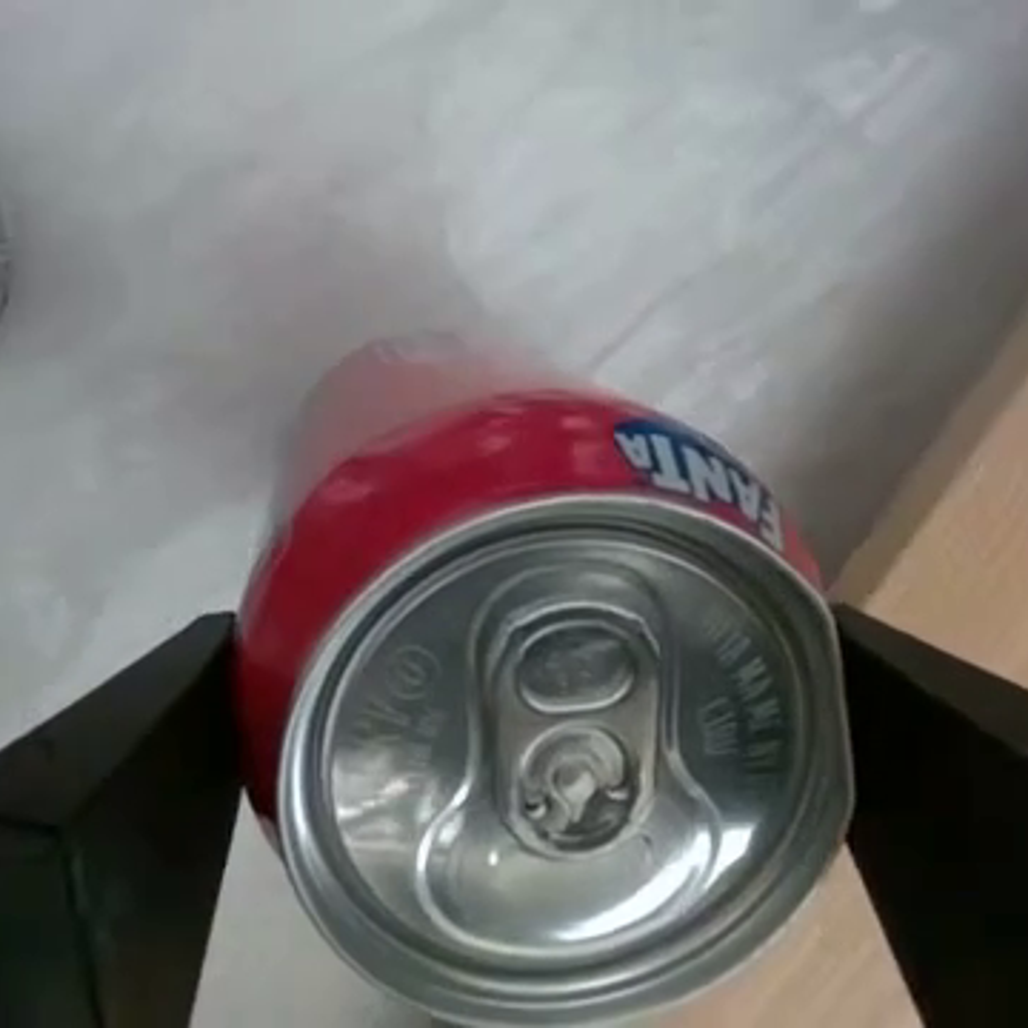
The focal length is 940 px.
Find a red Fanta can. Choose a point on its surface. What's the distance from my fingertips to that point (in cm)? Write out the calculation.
Where the fingertips would meet: at (519, 675), depth ~ 10.9 cm
Red Fanta can: at (541, 681), depth ~ 8.8 cm
Ahead = object depth - fingertip depth = 8.8 - 10.9 = -2.1 cm
Right of the fingertips ~ 0.0 cm
Down from the fingertips ~ -0.3 cm
Total distance = sqrt(ahead**2 + right**2 + down**2) = sqrt((-2.1)**2 + 0.0**2 + (-0.3)**2) = 2.1 cm
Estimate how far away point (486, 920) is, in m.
0.093
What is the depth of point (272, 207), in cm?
18.8
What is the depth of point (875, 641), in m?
0.098
